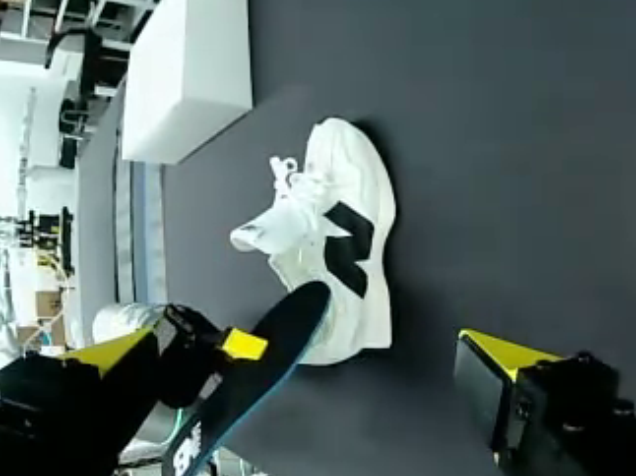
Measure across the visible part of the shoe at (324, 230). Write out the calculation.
Actual span: about 25.0 cm
Edges: (282, 160), (390, 342)
Apparent span = sqrt((390 - 282)^2 + (342 - 160)^2) = 212 px
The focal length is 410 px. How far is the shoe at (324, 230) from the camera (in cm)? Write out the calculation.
Distance = focal length * actual span / apparent span = 410 * 25.0 / 212 = 48.3 cm
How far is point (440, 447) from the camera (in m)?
0.387
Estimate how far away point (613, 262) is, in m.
0.277
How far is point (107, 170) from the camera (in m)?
1.714
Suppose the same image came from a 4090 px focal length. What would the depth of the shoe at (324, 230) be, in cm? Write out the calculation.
Distance = focal length * actual span / apparent span = 4090 * 25.0 / 212 = 482.3 cm
